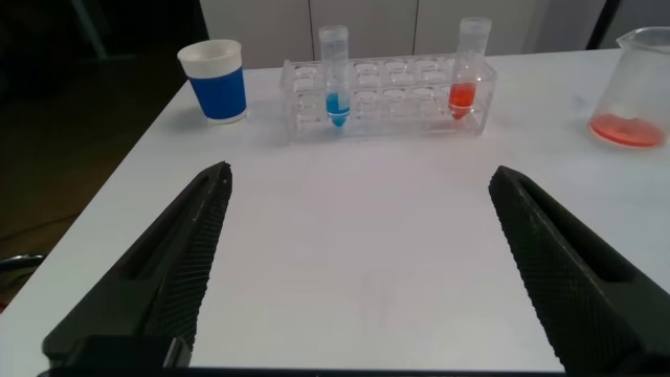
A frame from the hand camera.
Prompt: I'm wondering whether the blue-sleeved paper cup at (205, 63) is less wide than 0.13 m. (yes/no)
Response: yes

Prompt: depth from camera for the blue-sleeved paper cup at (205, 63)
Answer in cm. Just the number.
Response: 39.7

